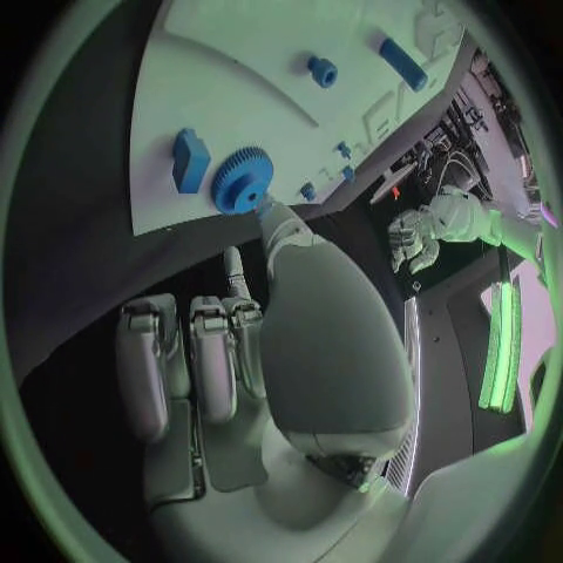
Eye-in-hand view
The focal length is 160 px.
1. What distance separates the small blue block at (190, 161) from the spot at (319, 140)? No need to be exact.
0.15 m
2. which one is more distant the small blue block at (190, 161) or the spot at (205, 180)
The spot at (205, 180)
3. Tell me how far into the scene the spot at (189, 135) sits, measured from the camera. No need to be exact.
0.06 m
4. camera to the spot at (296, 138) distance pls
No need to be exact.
0.13 m
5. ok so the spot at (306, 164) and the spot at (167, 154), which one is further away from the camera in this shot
The spot at (306, 164)
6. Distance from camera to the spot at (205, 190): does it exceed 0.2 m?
No
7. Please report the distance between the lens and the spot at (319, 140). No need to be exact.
0.15 m
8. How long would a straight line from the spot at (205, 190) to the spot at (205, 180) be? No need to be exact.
0.01 m
